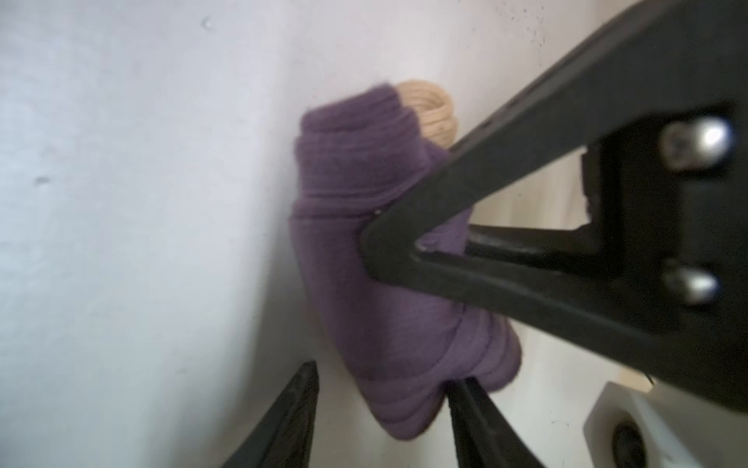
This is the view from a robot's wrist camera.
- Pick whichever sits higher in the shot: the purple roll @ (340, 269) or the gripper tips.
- the purple roll @ (340, 269)
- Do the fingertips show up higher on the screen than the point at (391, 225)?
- no
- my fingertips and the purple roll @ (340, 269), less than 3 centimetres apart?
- no
